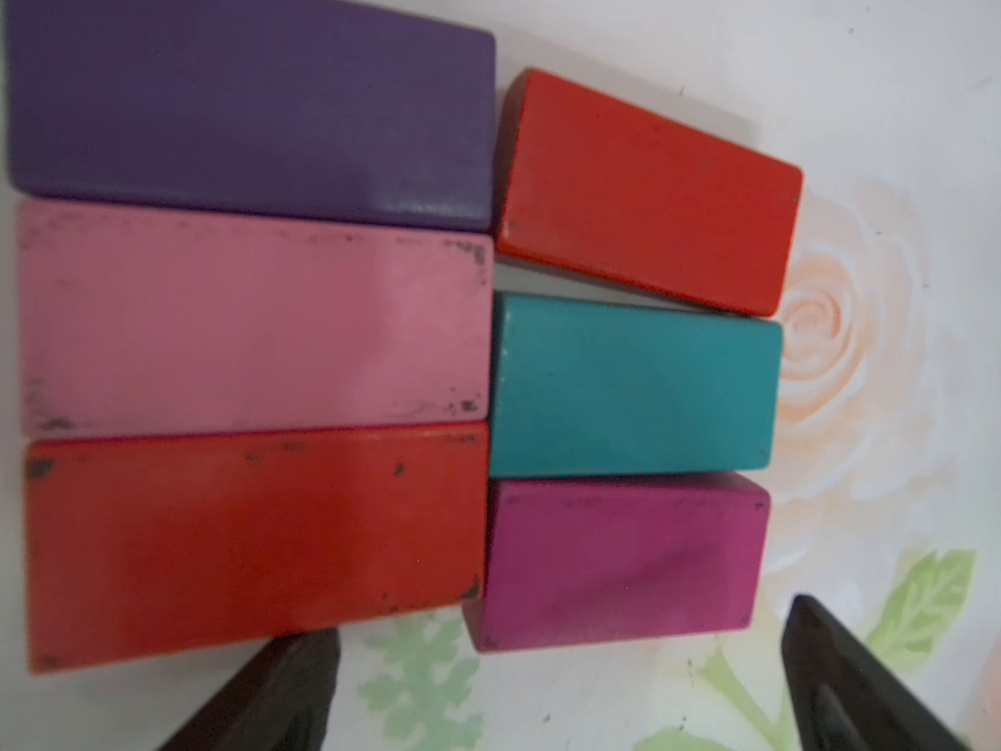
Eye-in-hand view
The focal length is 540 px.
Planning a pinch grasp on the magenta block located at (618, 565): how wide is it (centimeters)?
approx. 3.0 cm

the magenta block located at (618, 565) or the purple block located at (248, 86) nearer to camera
the purple block

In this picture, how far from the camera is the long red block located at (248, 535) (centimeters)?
approx. 7.5 cm

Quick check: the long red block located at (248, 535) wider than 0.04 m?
nope

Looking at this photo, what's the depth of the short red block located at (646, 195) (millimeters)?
approx. 99 mm

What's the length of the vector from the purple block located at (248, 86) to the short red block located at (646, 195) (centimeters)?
approx. 6.4 cm

